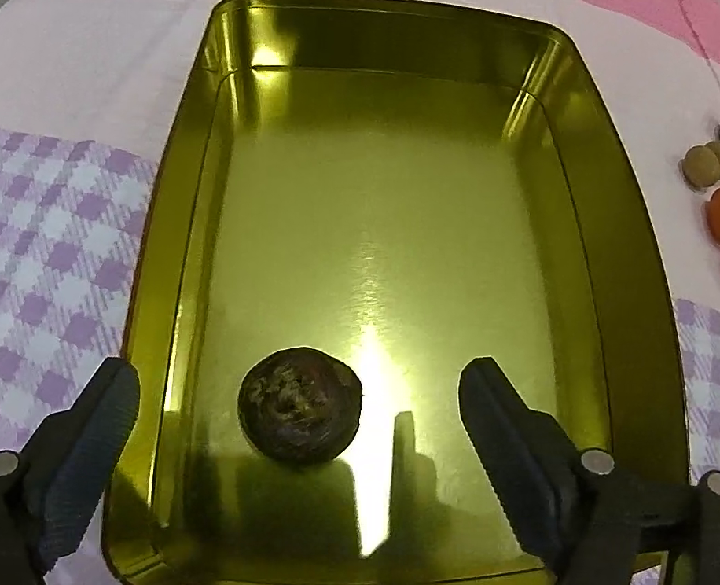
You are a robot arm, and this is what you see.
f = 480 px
**Question:** Can you tell how far point x=205, y=82 is from the camera, in m?
**Answer:** 0.181

**Question:** Is point x=463, y=238 more remote from the camera than point x=457, y=463?
**Answer:** Yes

**Question:** Along the optical axis, what's the offset from point x=163, y=272 to point x=335, y=222, in m?
**Answer:** 0.047

**Question:** Range to point x=187, y=502, in m?
**Answer:** 0.151

**Question:** depth of point x=309, y=317
Measure in m.
**Answer:** 0.183

